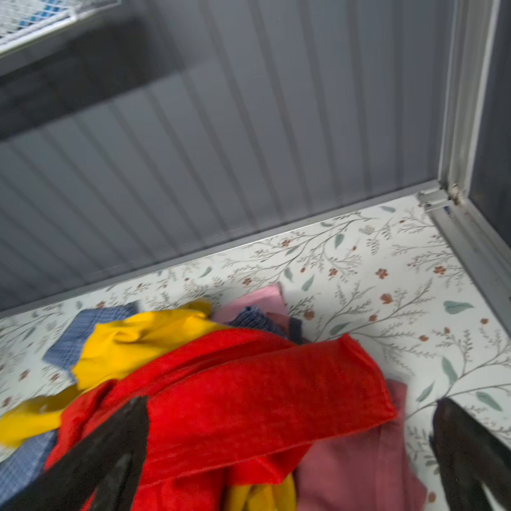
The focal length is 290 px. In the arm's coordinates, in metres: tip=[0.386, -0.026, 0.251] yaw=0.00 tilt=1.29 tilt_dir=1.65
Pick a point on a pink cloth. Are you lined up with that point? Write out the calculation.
Pink cloth: at (353, 472)
Spot straight below the gripper: (350, 495)
Offset right in the picture ≈ 0.004 m
Offset up in the picture ≈ 0.012 m
Picture right, in the arm's axes = (cos(yaw), sin(yaw)) = (cos(0.00), sin(0.00)) = (1.000, 0.000)
Picture up, in the arm's axes = (-sin(yaw), cos(yaw)) = (0.000, 1.000)
Move = offset right × picture right + offset up × picture up = 0.004 × (1.000, 0.000) + 0.012 × (0.000, 1.000) = (0.004, 0.012) m
New position = tip + move = (0.386, -0.026) + (0.004, 0.012) = (0.390, -0.014) m
Length of the move = √(0.004² + 0.012²) = 0.013 m
Lined up (within 0.02 m)? 0.013 < 0.02, so yes
